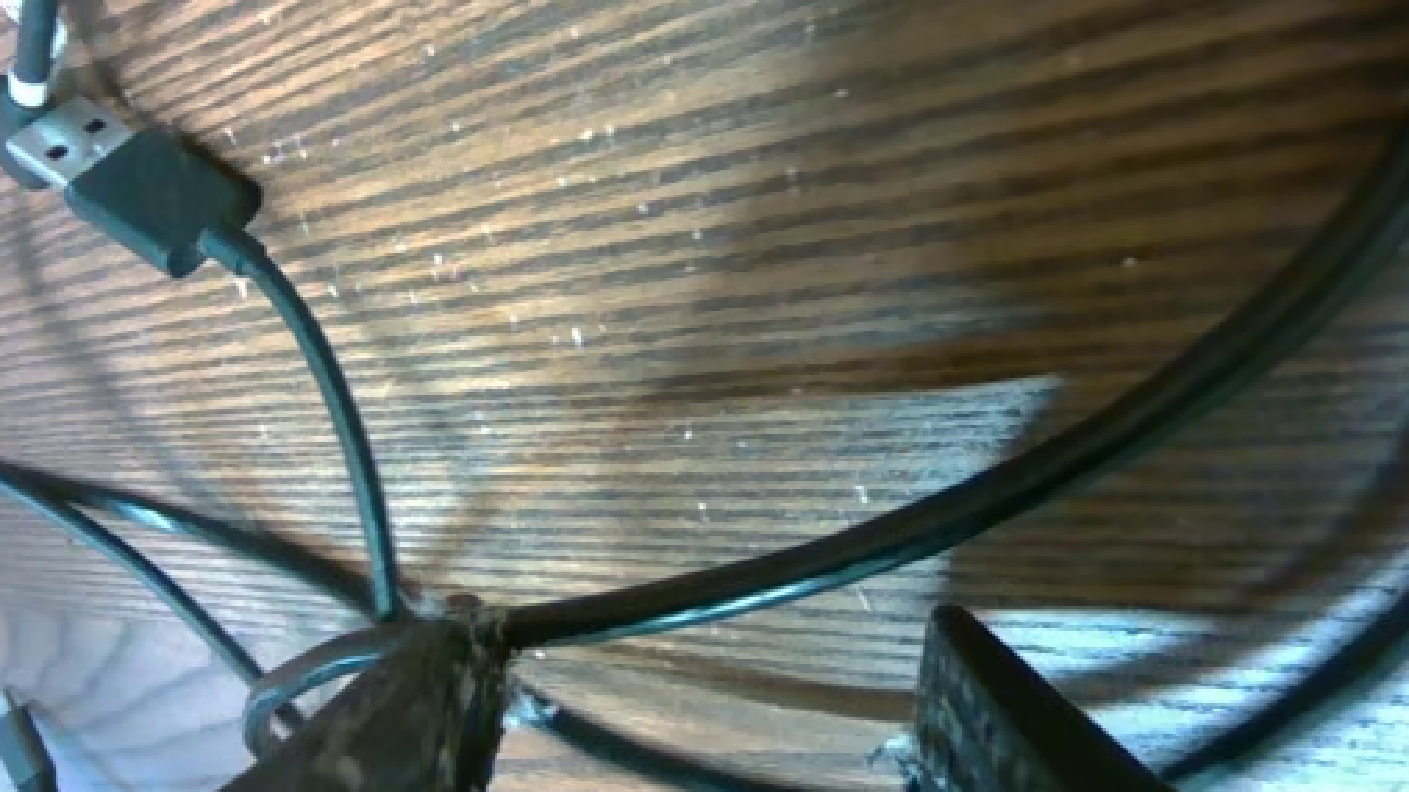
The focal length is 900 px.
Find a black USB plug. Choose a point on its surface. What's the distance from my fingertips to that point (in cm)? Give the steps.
Where the fingertips would meet: pixel (721, 648), depth ≈ 9.5 cm
Black USB plug: pixel (148, 187), depth ≈ 12.4 cm
Ahead = object depth - fingertip depth = 12.4 - 9.5 = 2.9 cm
Right of the fingertips ≈ -7.9 cm
Down from the fingertips ≈ -5.3 cm
Distance = sqrt(ahead^2 + right^2 + down^2) = sqrt(2.9^2 + (-7.9)^2 + (-5.3)^2) = 9.9 cm
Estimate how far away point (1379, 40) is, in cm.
6.6
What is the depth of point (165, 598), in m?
0.189
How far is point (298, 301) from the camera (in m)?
0.129
